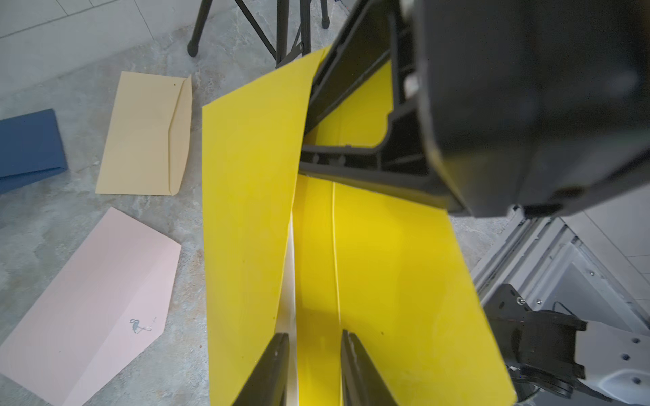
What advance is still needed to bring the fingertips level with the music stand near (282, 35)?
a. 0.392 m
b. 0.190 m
a. 0.392 m
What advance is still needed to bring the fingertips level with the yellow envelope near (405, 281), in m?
0.007 m
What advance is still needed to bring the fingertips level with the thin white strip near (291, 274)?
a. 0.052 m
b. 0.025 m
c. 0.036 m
b. 0.025 m
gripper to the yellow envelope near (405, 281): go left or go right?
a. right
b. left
a. right
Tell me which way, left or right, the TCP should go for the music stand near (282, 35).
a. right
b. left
b. left
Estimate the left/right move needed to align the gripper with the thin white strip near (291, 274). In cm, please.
left: 1.2 cm
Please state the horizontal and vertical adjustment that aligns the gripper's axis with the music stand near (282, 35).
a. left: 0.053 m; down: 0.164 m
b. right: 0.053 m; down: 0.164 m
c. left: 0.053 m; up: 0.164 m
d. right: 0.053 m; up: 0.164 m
c. left: 0.053 m; up: 0.164 m
